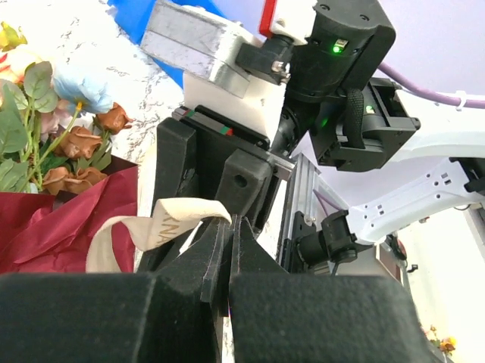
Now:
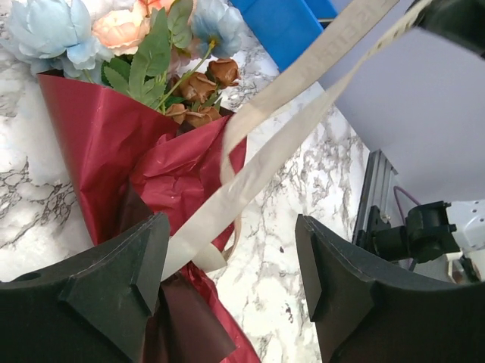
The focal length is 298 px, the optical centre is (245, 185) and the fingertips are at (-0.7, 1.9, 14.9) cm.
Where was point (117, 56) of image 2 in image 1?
out of view
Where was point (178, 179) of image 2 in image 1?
[58, 256]
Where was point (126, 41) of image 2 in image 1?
out of view
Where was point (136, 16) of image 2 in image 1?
out of view
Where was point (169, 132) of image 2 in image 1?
[44, 206]
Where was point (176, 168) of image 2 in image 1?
[53, 246]
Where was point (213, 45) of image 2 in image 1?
[79, 108]
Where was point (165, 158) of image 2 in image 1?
[39, 239]
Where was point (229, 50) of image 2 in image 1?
[101, 108]
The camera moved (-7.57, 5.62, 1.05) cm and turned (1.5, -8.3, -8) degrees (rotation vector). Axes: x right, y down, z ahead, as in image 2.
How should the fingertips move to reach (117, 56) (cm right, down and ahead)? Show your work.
Same point in image 1: out of view, so can't triangulate
Depth ≈ 26.5 cm
Right of the camera = (x - centre x) * depth / focal length = (117 - 245) * 26.5 / 298 = -11.4 cm
Down from the camera = (y - centre y) * depth / focal length = (56 - 185) * 26.5 / 298 = -11.5 cm
Offset = (right, down, depth) - fingertips = (-11.4, -11.5, 26.5) - (-0.7, 1.9, 14.9) = (-10.7, -13.4, 11.6) cm
Between the fingers? no
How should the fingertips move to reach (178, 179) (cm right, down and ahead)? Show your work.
Same point in image 1: (58, 256)
Lens distortion: small
Corrected for the turn = (58, 256) rotated by (-1.5, 8.3, 8) degrees = (105, 237)
Parallax in x = 105 - 178 = -73 px
Pixels from centre = 105 - 245 = -140 px
Depth = (focal length * move right - pixels from centre * move ahead) / parallax = (298 * (-7.57) - (-140) * 1.05) / (-73) = (-2255.86 - (-147)) / (-73) = -2108.86 / (-73) = 28.9 cm
Right of the camera = (x - centre x) * depth / focal length = (178 - 245) * 28.9 / 298 = -6.5 cm
Down from the camera = (y - centre y) * depth / focal length = (179 - 185) * 28.9 / 298 = -0.6 cm
Offset = (right, down, depth) - fingertips = (-6.5, -0.6, 28.9) - (-0.7, 1.9, 14.9) = (-5.8, -2.5, 14.0) cm
Between the fingers? no
